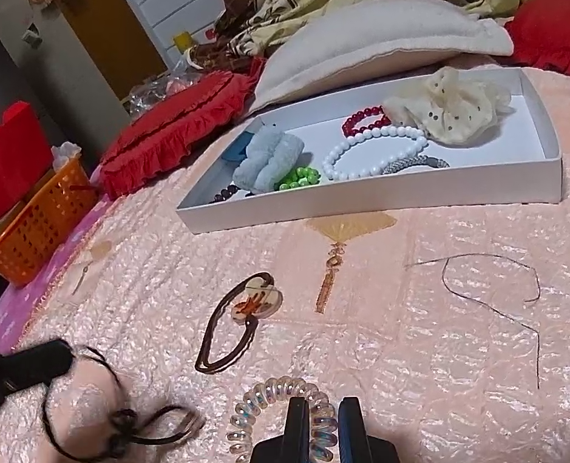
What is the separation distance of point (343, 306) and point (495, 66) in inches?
16.17

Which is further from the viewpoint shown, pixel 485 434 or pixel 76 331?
pixel 76 331

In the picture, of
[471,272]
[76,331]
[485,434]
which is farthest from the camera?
[76,331]

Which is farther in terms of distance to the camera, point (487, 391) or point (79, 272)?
point (79, 272)

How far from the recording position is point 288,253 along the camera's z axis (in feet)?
0.92

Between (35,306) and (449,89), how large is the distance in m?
0.63

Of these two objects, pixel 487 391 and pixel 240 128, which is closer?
pixel 487 391

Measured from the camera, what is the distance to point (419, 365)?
16.4 cm

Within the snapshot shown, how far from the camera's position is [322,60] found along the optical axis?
51.6 centimetres

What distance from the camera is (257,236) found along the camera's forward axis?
0.32 meters

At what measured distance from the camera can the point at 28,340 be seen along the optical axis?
0.42 m

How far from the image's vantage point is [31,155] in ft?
2.12

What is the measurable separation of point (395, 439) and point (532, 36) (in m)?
0.55

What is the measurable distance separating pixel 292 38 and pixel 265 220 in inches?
16.92

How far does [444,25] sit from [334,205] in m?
0.35

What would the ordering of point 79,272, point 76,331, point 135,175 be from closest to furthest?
point 76,331 < point 79,272 < point 135,175

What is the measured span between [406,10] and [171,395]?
0.55m

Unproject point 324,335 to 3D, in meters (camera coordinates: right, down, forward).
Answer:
(0.022, 0.059, 0.204)

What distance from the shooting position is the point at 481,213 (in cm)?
22.5

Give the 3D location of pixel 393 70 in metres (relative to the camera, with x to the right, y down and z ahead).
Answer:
(0.152, -0.247, 0.507)

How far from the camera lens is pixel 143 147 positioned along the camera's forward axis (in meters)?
0.59

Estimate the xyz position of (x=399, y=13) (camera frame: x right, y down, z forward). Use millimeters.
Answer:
(152, -329, 463)

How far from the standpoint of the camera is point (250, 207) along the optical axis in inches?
12.64
